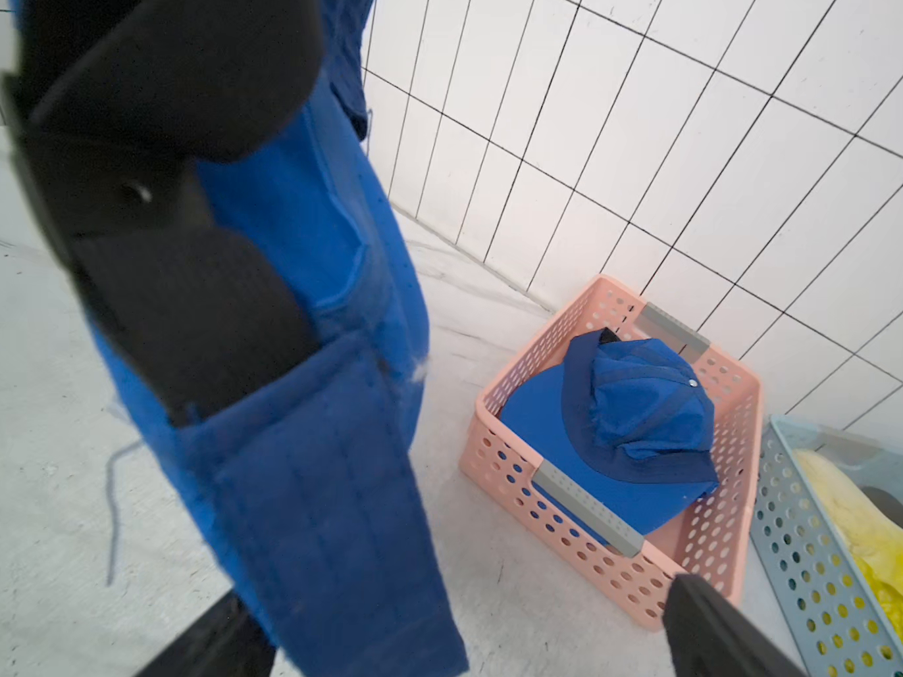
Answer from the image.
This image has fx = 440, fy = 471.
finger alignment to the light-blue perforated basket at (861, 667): Right 279 mm / down 248 mm
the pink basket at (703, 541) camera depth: 363 mm
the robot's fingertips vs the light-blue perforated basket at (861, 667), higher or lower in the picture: Higher
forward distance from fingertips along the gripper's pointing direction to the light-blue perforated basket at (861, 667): 128 mm
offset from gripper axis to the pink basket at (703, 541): Right 188 mm / down 208 mm
